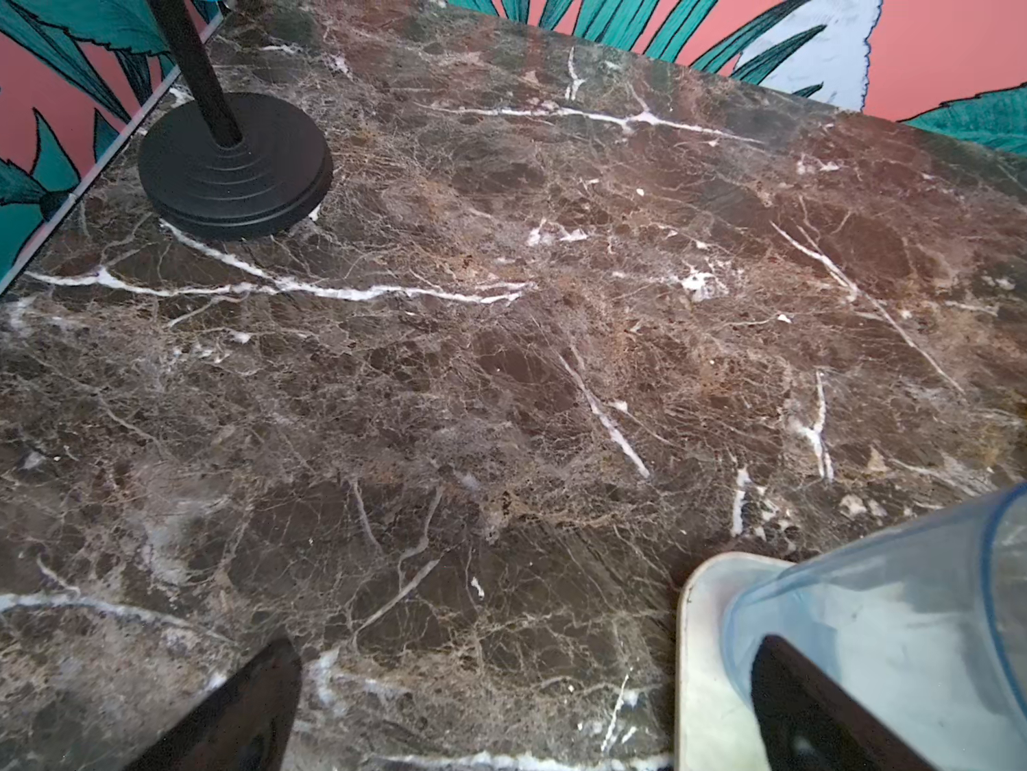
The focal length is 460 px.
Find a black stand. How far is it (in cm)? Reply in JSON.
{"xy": [235, 164], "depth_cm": 29.0}
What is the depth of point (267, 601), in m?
0.212
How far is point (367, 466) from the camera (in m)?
0.244
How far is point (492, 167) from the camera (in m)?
0.346
